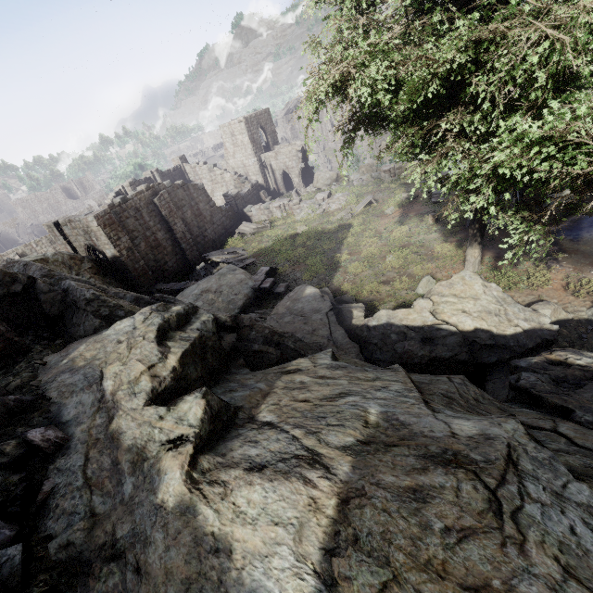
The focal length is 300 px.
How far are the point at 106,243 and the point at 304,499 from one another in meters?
22.1

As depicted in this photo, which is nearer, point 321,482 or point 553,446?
point 321,482

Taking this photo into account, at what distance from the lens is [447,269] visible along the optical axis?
13758 millimetres

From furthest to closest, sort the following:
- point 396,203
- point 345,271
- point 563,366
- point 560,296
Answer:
1. point 396,203
2. point 345,271
3. point 560,296
4. point 563,366

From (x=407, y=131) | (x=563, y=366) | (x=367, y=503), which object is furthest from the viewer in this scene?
(x=407, y=131)

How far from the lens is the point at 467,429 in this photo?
2.85 meters

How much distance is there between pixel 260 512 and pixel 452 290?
885cm

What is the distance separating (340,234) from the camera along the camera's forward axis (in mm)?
20781

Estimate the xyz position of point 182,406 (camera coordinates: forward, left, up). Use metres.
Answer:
(3.81, 1.47, -1.41)

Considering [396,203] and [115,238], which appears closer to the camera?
[115,238]

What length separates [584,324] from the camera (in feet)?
30.1

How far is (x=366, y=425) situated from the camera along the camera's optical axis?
3.17 m

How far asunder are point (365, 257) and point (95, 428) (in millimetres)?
15590

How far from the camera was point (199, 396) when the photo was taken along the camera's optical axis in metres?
3.86

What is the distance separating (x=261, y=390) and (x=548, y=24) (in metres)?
7.12

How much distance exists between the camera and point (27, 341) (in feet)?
20.9

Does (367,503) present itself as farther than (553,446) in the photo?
No

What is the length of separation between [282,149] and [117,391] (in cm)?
3752

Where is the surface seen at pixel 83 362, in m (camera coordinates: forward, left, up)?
(5.26, 3.77, -1.17)

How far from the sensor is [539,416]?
377cm

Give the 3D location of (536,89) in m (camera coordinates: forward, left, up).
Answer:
(4.96, -4.00, 3.46)

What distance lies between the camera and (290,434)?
326 centimetres

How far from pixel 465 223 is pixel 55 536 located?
745 inches
